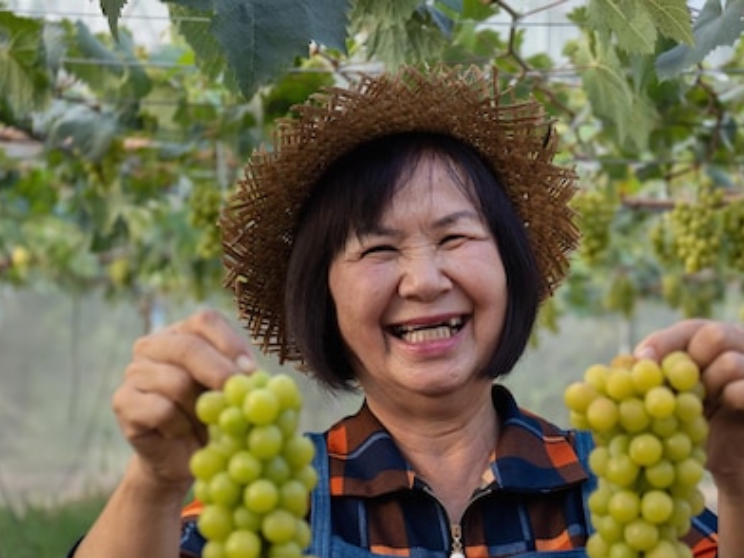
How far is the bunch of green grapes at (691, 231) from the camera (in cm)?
360.0
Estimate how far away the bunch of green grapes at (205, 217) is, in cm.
374.4
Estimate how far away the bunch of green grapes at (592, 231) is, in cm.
381.4
